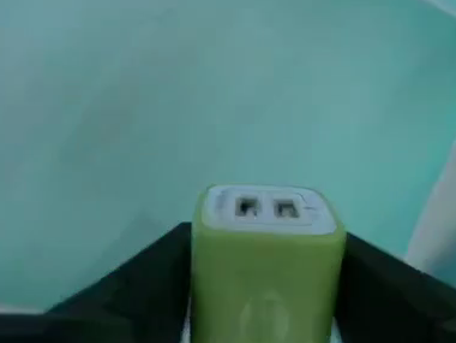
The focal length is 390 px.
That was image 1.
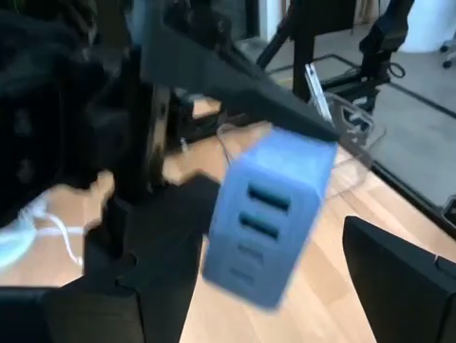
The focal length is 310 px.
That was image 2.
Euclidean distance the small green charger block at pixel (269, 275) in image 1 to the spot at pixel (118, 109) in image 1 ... 3.6 inches
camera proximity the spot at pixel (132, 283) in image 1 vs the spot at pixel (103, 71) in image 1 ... The spot at pixel (132, 283) in image 1
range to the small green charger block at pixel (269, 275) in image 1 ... 3.2 inches
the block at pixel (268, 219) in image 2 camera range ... 3.3 inches
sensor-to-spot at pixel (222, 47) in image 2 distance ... 4.9 inches
